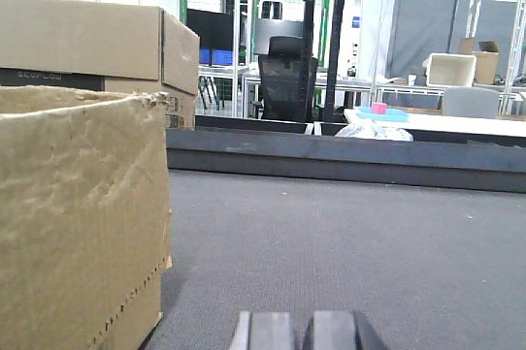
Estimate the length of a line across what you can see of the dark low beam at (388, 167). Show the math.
Actual size: about 8.3 cm
Opposite edges: (387, 182), (390, 141)
Size in pixels = sqrt((390 - 387)^2 + (182 - 141)^2) = 41 px
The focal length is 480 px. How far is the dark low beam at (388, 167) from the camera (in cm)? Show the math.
Distance = focal length * actual size / size in pixels = 480 * 8.3 / 41 = 97.2 cm
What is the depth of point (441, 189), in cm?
96.1
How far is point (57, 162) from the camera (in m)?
0.24
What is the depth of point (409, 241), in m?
0.66
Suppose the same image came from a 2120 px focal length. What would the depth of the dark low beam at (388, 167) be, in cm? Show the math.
Distance = focal length * actual size / size in pixels = 2120 * 8.3 / 41 = 429.2 cm
